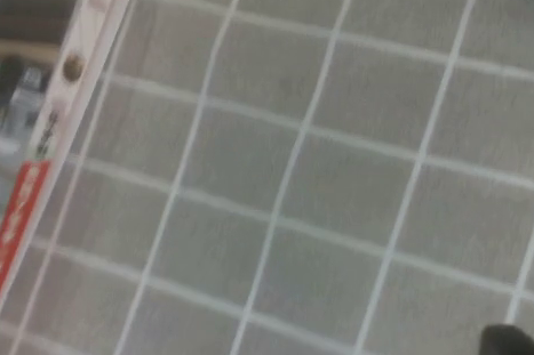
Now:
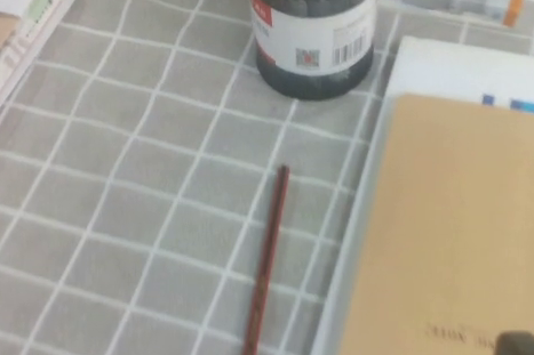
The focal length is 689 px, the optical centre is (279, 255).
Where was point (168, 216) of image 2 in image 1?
[376, 282]
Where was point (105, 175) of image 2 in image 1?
[268, 207]
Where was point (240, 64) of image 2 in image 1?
out of view
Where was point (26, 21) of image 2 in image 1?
out of view
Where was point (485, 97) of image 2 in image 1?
out of view
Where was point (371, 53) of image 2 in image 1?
out of view
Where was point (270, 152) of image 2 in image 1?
out of view
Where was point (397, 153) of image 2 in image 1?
out of view
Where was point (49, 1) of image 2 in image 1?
out of view
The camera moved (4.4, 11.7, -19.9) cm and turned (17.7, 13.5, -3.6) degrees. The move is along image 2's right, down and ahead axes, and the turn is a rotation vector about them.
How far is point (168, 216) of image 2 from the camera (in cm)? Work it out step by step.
Match in image 1: (376, 282)
Lens distortion: small
With the camera's turn undone = (376, 282) rotated by (-17.7, -13.5, 3.6) degrees = (203, 506)
Parallax in y = 506 − 216 = 290 px
Pixels from centre = 506 − 255 = 251 px
Depth = (focal length × move down − pixels from centre × move ahead) ÷ parallax = (689 × 11.7 − 251 × (-19.9)) ÷ 290 = (8061.3 − (-4994.9)) ÷ 290 = 13056.2 ÷ 290 = 45.0 cm
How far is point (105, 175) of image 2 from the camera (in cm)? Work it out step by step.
Match in image 1: (268, 207)
Lens distortion: small
With the camera's turn undone = (268, 207) rotated by (-17.7, -13.5, 3.6) degrees = (94, 420)
Parallax in y = 420 − 175 = 245 px
Pixels from centre = 420 − 255 = 165 px
Depth = (focal length × move down − pixels from centre × move ahead) ÷ parallax = (689 × 11.7 − 165 × (-19.9)) ÷ 245 = (8061.3 − (-3283.5)) ÷ 245 = 11344.8 ÷ 245 = 46.3 cm
